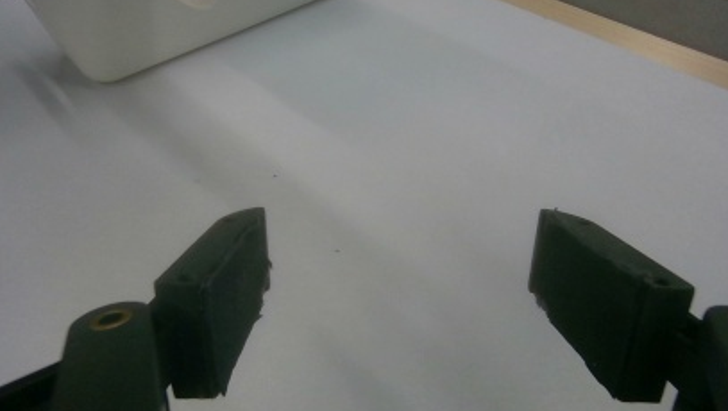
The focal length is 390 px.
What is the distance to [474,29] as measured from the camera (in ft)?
1.18

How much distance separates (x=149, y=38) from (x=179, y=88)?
44 millimetres

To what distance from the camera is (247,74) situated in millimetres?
313

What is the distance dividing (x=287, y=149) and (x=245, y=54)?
0.403 ft

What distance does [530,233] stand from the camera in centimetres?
22.4

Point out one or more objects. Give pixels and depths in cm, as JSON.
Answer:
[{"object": "bin", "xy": [154, 25], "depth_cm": 29.5}]

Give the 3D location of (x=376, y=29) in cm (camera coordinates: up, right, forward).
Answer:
(16.3, 1.1, 35.9)

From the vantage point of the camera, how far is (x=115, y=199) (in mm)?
235

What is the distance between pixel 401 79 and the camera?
12.29 inches

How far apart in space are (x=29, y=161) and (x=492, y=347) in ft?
0.99

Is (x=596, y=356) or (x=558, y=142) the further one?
(x=558, y=142)

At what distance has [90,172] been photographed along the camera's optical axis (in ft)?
0.81

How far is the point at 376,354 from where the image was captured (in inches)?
7.19

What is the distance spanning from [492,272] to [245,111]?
0.20m

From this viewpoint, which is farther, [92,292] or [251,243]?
[92,292]

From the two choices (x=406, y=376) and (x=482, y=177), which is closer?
(x=406, y=376)

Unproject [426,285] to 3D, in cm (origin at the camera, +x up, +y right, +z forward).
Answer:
(-4.2, 3.3, 20.5)

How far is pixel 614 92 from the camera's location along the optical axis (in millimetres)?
301
